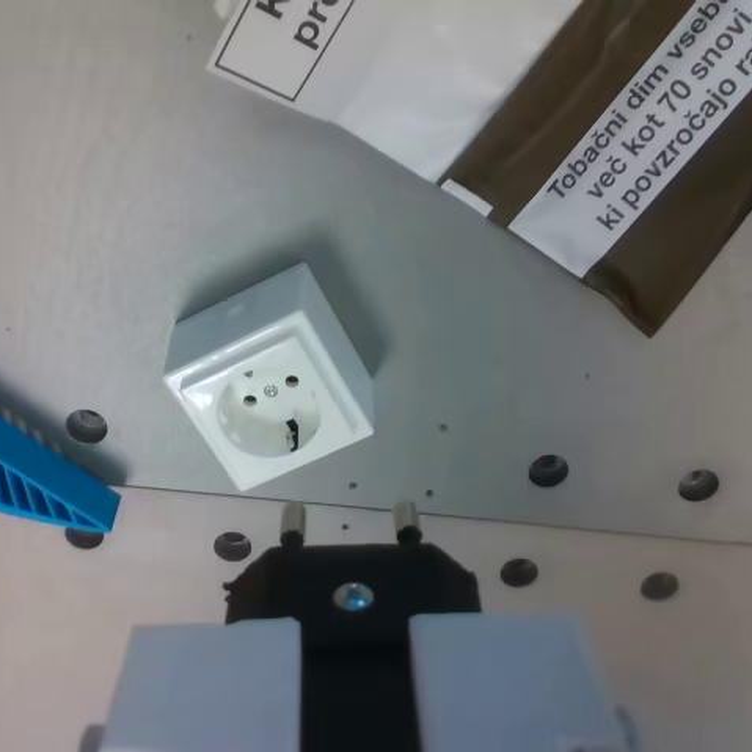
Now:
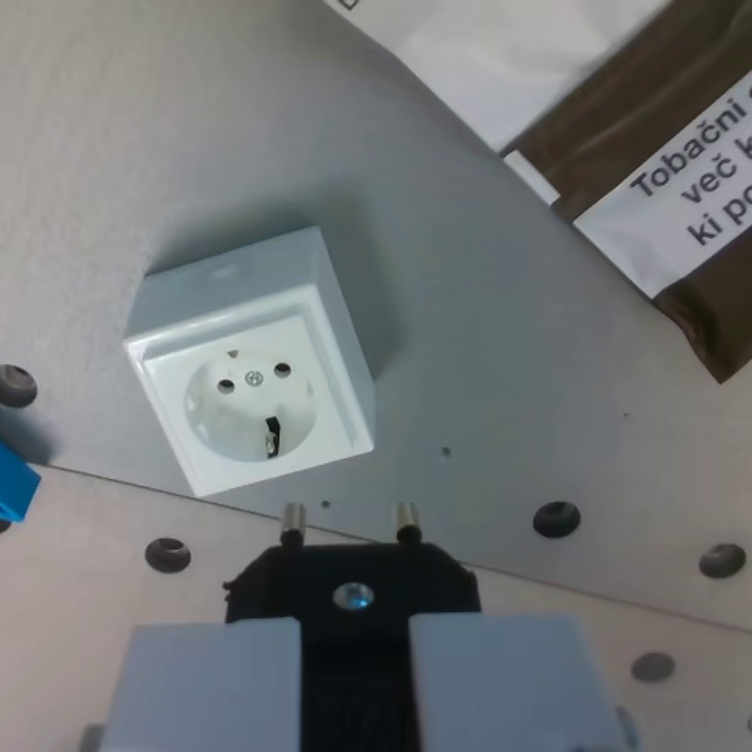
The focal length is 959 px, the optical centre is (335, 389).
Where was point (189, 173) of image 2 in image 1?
[197, 238]
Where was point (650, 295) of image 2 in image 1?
[580, 276]
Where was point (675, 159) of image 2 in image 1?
[578, 165]
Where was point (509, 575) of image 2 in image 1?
[517, 523]
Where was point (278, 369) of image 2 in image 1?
[289, 381]
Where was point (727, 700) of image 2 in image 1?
[732, 608]
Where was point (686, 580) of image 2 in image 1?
[670, 506]
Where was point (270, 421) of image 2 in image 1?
[290, 423]
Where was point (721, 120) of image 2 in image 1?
[608, 128]
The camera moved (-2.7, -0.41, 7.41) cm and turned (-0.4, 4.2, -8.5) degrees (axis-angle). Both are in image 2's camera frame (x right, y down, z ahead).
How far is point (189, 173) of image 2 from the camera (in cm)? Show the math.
Match in image 1: (197, 238)
Lens distortion: small
Corrected for the turn = (197, 238) rotated by (0.4, -4.2, 8.5) degrees = (149, 205)
Disparity in x = 149 - 189 = -40 px
Pixels from centre = 149 - 335 = -186 px
Depth = (focal length * move right - pixels from centre * move ahead) / disparity = (959 * (-2.7) - (-186) * 7.41) / (-40) = (-2589.3 - (-1378.26)) / (-40) = -1211.04 / (-40) = 30.3 cm
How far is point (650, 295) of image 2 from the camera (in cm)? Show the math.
Match in image 1: (580, 276)
Lens distortion: small
Corrected for the turn = (580, 276) rotated by (0.4, -4.2, 8.5) degrees = (521, 303)
Disparity in x = 521 - 650 = -129 px
Pixels from centre = 521 - 335 = 186 px
Depth = (focal length * move right - pixels from centre * move ahead) / disparity = (959 * (-2.7) - 186 * 7.41) / (-129) = (-2589.3 - 1378.26) / (-129) = -3967.56 / (-129) = 30.8 cm
